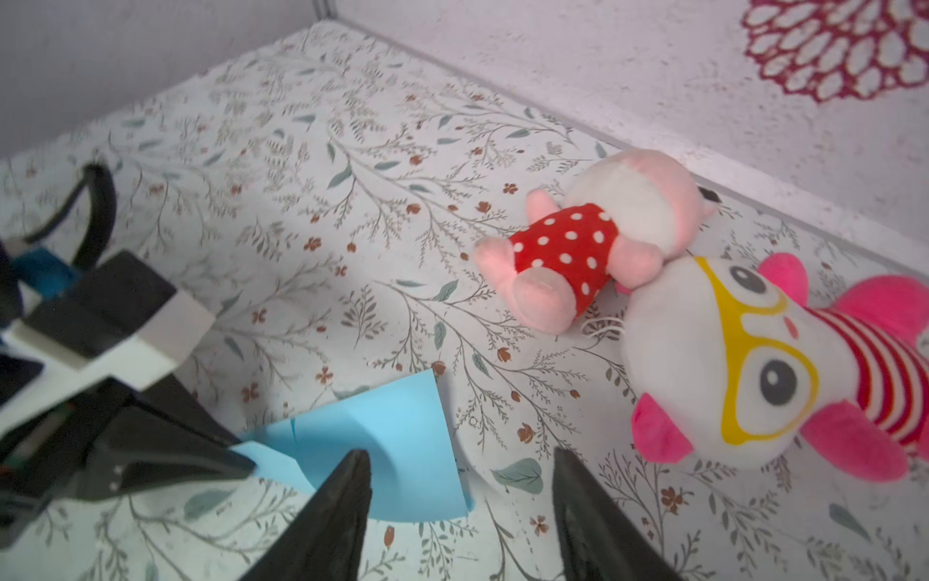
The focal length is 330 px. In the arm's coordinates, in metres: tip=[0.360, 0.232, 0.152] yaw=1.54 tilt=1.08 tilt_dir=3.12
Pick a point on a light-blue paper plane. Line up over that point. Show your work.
Light-blue paper plane: pixel (388, 420)
Spot straight below the gripper: (463, 499)
Error right in the picture: about -0.051 m
Error up in the picture: about 0.044 m
Picture right, in the arm's axes = (cos(yaw), sin(yaw)) = (cos(1.54), sin(1.54)) = (0.031, 1.000)
Picture up, in the arm's axes = (-sin(yaw), cos(yaw)) = (-1.000, 0.031)
Move = error right * picture right + error up * picture up = -0.051 * (0.031, 1.000) + 0.044 * (-1.000, 0.031) = (-0.046, -0.050) m
Target = tip + move = (0.360, 0.232) + (-0.046, -0.050) = (0.314, 0.182) m
Length of the move = sqrt((-0.046)^2 + (-0.050)^2) = 0.068 m
Already lined up (within 0.02 m)? 0.068 >= 0.02, so no
